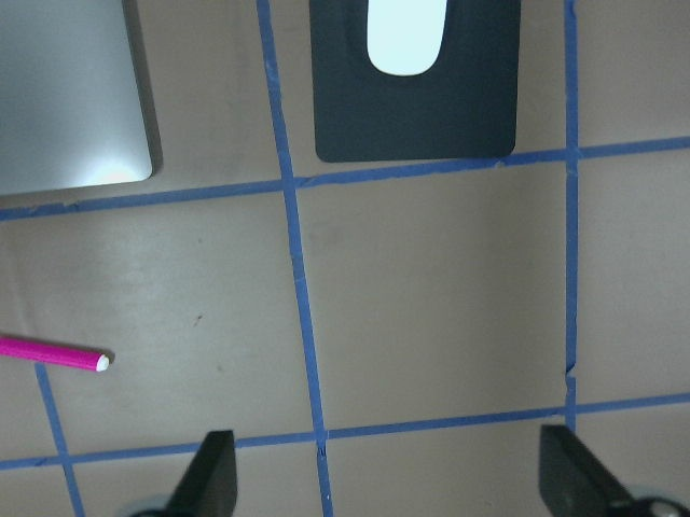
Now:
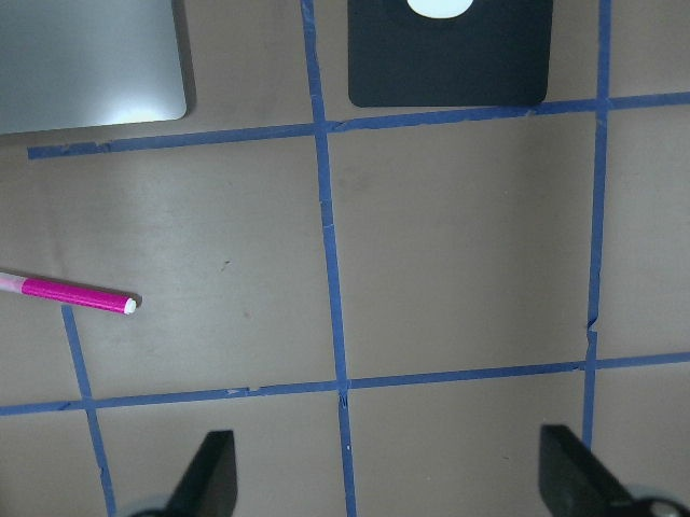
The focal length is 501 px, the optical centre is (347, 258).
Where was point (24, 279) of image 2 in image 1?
out of view
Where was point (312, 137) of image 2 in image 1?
[280, 193]
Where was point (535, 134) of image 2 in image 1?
[505, 184]
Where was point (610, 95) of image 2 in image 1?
[579, 145]
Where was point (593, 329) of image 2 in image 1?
[571, 374]
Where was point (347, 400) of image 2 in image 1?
[325, 450]
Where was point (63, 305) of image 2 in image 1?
[35, 363]
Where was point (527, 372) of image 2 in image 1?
[506, 419]
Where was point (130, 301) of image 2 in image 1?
[103, 358]
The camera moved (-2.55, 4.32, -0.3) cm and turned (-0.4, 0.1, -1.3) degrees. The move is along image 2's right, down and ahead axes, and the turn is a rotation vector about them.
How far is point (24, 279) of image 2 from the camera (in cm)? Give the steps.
In image 1: out of view, so can't triangulate
Depth ≈ 44.7 cm
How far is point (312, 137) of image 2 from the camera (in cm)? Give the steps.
In image 1: (280, 193)
Lens distortion: small
Corrected for the turn = (280, 193) rotated by (0.4, -0.1, 1.3) degrees = (281, 188)
Parallax in y = 188 − 137 = 51 px
Pixels from centre = 188 − 258 = -70 px
Depth = (focal length × move down − pixels from centre × move ahead) ÷ parallax = (501 × 4.32 − (-70) × (-0.3)) ÷ 51 = (2164.32 − 21) ÷ 51 = 2143.32 ÷ 51 = 42.0 cm
